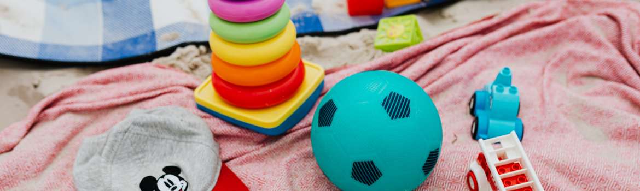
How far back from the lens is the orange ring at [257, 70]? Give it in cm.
78.7 centimeters

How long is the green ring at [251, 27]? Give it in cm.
8.7 centimeters

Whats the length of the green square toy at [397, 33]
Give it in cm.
6.7 centimeters

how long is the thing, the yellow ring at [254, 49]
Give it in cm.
9.5 centimeters

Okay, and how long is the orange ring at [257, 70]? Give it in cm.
9.9 centimeters

